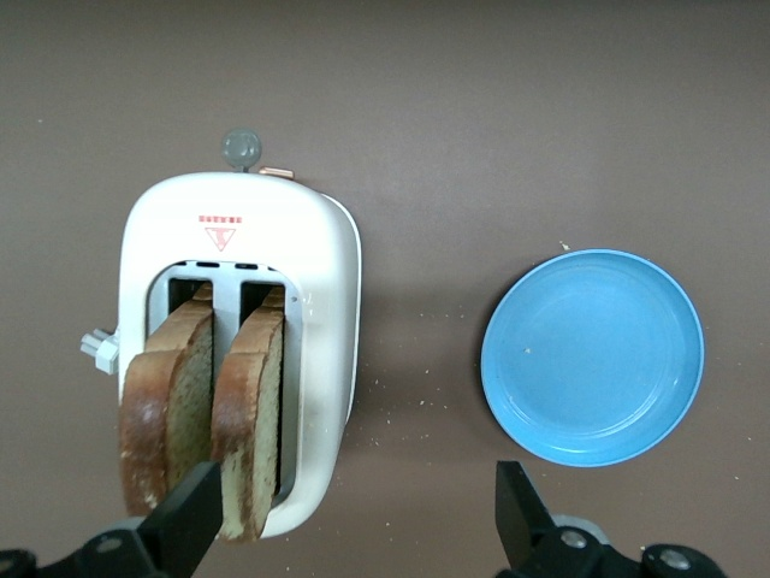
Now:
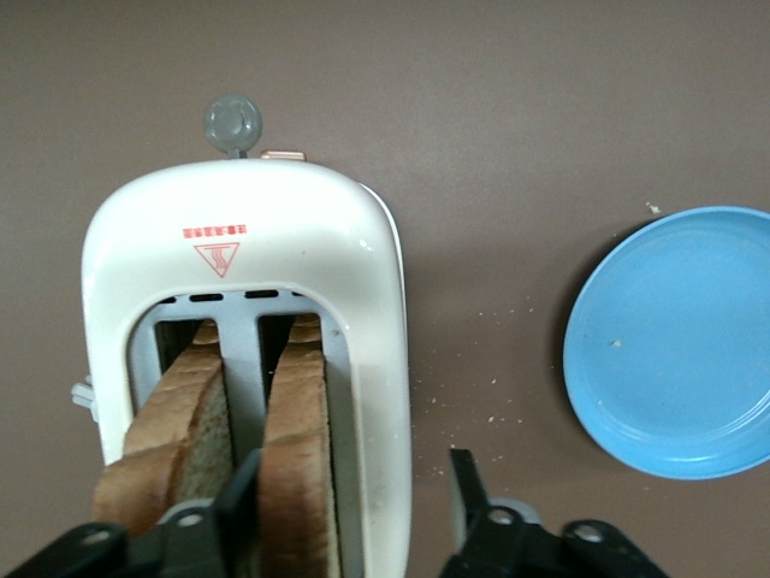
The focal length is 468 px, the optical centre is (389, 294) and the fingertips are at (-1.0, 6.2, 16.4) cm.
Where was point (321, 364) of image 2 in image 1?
[280, 319]
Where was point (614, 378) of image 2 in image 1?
[523, 379]
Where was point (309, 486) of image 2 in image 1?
[250, 378]
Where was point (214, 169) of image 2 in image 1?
[224, 177]
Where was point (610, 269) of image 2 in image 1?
[526, 289]
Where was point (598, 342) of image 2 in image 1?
[513, 348]
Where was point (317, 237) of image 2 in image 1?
[291, 233]
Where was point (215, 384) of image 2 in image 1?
[207, 324]
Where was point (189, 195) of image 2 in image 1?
[206, 193]
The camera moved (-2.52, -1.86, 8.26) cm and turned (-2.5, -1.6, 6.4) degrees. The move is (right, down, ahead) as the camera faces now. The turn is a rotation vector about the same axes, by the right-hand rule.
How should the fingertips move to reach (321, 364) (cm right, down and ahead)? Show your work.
Same point in image 1: (280, 319)
Lens distortion: small
Corrected for the turn = (280, 319) rotated by (2.5, 1.6, -6.4) degrees = (296, 310)
Parallax in y = 310 - 364 = -54 px
Pixels from centre = 310 - 294 = 16 px
Depth = (focal length × move down - pixels from centre × move ahead) / parallax = (468 × (-1.86) - 16 × 8.26) / (-54) = (-870.48 - 132.16) / (-54) = -1002.64 / (-54) = 18.6 cm
Right of the camera = (x - centre x) × depth / focal length = (321 - 389) × 18.6 / 468 = -2.7 cm
Down from the camera = (y - centre y) × depth / focal length = (364 - 294) × 18.6 / 468 = 2.8 cm
From the fingertips = (right, down, depth) - fingertips = (-2.7, 2.8, 18.6) - (-1.0, 6.2, 16.4) = (-1.7, -3.4, 2.2) cm
Between the fingers? no
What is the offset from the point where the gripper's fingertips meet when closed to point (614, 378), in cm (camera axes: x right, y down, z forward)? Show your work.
Same point in image 1: (523, 379)
Lens distortion: small
Corrected for the turn = (523, 379) rotated by (2.5, 1.6, -6.4) degrees = (544, 343)
Parallax in x = 544 - 614 = -70 px
Pixels from centre = 544 - 389 = 155 px
Depth = (focal length × move right - pixels from centre × move ahead) / parallax = (468 × (-2.52) - 155 × 8.26) / (-70) = (-1179.36 - 1280.3) / (-70) = -2459.66 / (-70) = 35.1 cm
Right of the camera ≈ 17.0 cm
Down from the camera ≈ 6.4 cm
From the fingertips = (right, down, depth) - fingertips = (17.0, 6.4, 35.1) - (-1.0, 6.2, 16.4) = (18.0, 0.2, 18.7) cm
Between the fingers? no
